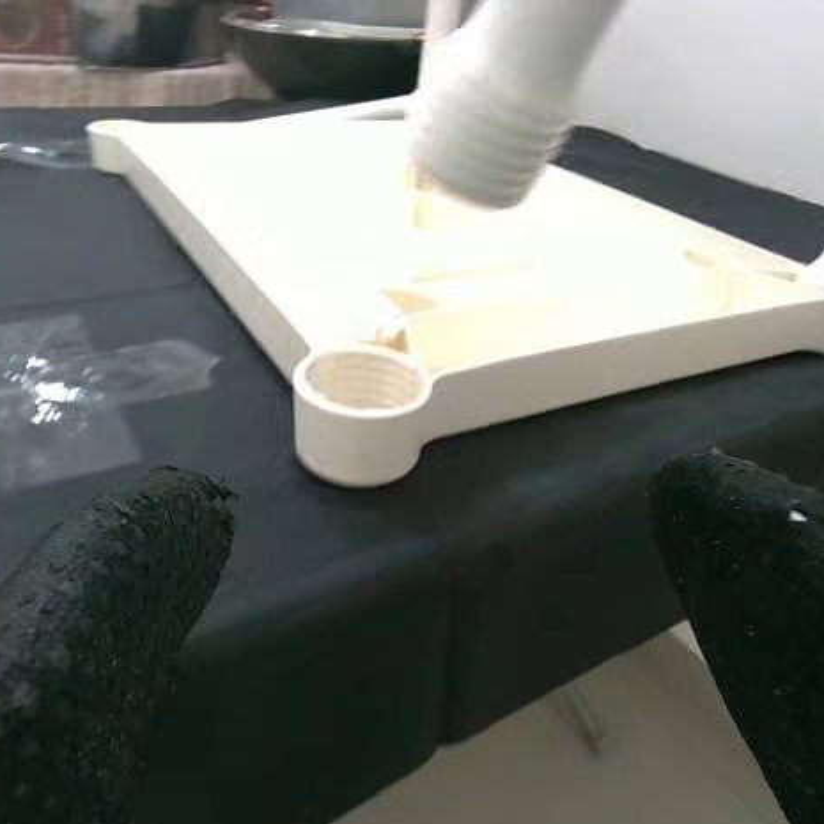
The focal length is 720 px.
| true width of the round corner socket seen at (378, 426) | 55mm. |
